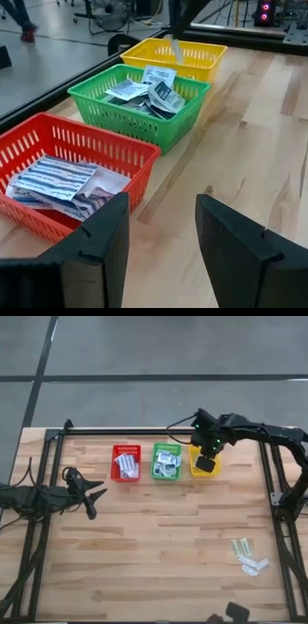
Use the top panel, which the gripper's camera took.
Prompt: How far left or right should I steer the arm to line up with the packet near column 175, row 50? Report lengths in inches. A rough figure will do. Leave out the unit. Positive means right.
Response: 2

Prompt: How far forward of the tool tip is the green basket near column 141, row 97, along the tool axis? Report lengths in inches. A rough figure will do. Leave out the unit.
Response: 10

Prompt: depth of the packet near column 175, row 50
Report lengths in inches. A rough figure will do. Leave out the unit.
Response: 19

